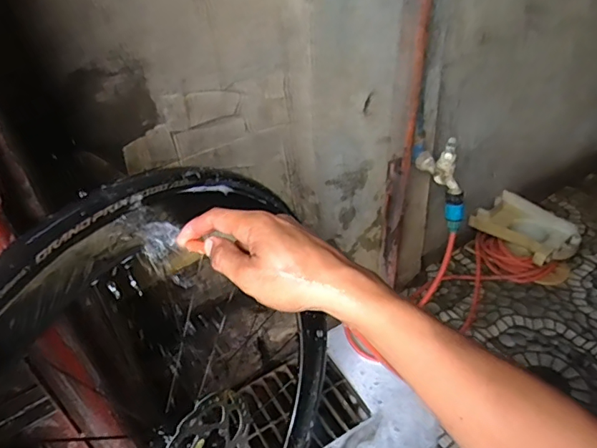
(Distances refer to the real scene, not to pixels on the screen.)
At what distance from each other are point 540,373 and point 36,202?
39.79 inches

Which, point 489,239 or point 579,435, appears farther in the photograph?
point 489,239

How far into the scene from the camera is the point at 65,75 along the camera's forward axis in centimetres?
63.0

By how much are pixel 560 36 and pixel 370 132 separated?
2.016 ft

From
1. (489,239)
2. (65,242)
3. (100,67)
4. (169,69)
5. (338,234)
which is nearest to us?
(65,242)

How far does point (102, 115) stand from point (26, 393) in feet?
1.22

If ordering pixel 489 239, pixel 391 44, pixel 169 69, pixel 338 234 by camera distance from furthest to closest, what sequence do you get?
pixel 489 239, pixel 338 234, pixel 391 44, pixel 169 69

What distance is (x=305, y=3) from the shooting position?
702mm

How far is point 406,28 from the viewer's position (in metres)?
0.75

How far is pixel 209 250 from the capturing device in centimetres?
41.7

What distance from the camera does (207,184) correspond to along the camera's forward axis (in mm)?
547

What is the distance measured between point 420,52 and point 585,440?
0.60 meters

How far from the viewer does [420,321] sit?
36.0 cm

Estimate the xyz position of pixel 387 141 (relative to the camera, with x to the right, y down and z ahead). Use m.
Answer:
(0.168, -0.156, 0.915)

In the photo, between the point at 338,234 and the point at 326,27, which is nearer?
the point at 326,27

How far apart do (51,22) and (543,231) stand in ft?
3.93

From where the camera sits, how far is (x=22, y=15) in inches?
22.88

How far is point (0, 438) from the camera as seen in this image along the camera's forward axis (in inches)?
20.94

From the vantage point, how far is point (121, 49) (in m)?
0.65

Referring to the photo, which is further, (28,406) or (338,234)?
(338,234)

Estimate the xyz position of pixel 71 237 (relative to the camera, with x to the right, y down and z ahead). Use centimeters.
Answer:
(-19.3, 1.2, 41.4)

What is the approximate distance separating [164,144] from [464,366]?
0.57 metres

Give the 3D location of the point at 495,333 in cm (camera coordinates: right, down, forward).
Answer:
(45.2, 25.0, 111.2)
